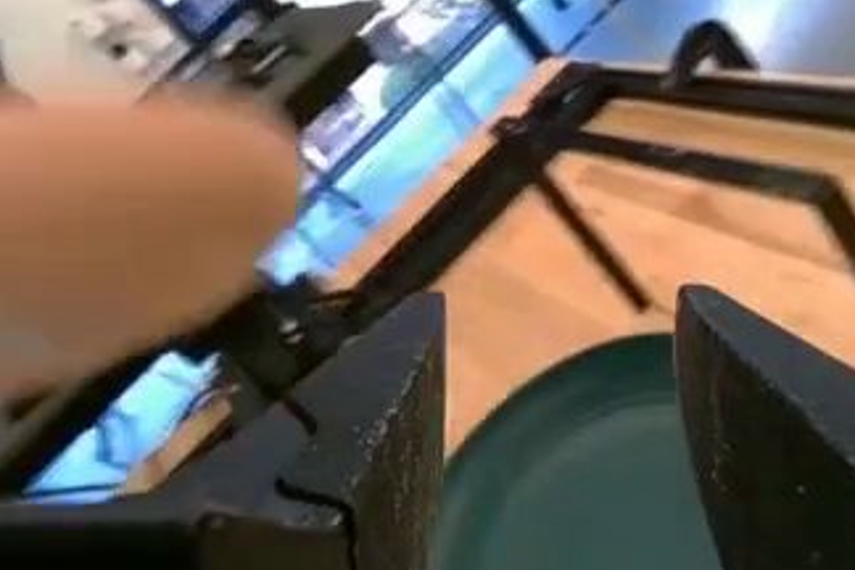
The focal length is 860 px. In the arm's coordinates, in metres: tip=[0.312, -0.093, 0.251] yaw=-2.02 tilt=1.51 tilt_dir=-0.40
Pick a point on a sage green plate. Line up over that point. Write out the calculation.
Sage green plate: at (573, 558)
Where the gripper would land: below the picture
Offset right in the picture ≈ -0.121 m
Offset up in the picture ≈ 0.165 m
Picture right, in the arm's axes = (cos(yaw), sin(yaw)) = (cos(-2.02), sin(-2.02)) = (-0.434, -0.901)
Picture up, in the arm's axes = (-sin(yaw), cos(yaw)) = (0.901, -0.434)
Move = offset right * picture right + offset up * picture up = -0.121 * (-0.434, -0.901) + 0.165 * (0.901, -0.434) = (0.201, 0.037) m
New position = tip + move = (0.312, -0.093) + (0.201, 0.037) = (0.513, -0.056) m
Distance to move = sqrt(0.201^2 + 0.037^2) = 0.204 m
Lined up before the move (within 0.02 m)? 0.204 >= 0.02, so no
